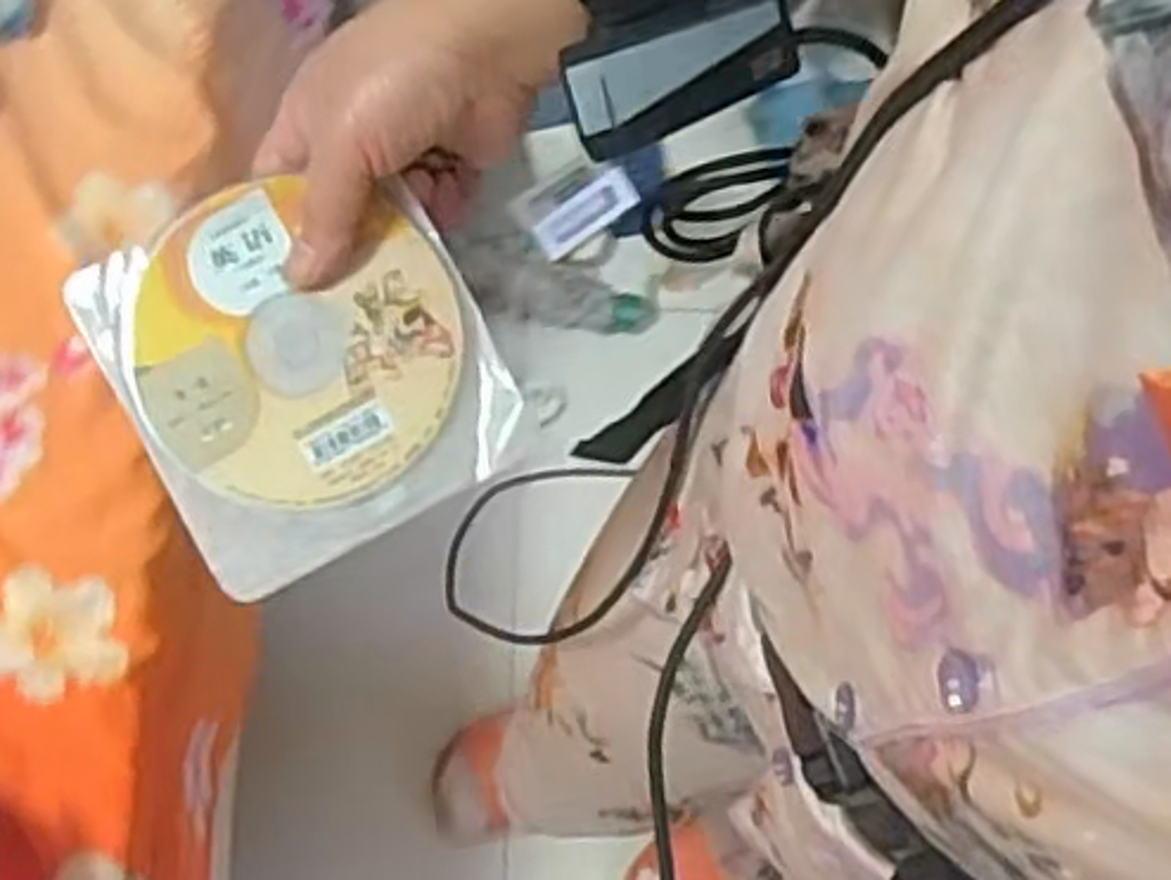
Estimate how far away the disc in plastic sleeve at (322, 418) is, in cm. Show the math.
Endpoints: (207, 197), (392, 533)
Actual size ≈ 13.6 cm
Apparent size = √((392 − 207)² + (533 − 197)²) = 384 px
Focal length ≈ 1360 px
Distance = focal length × actual size ÷ apparent size = 1360 × 13.6 ÷ 384 = 48.2 cm
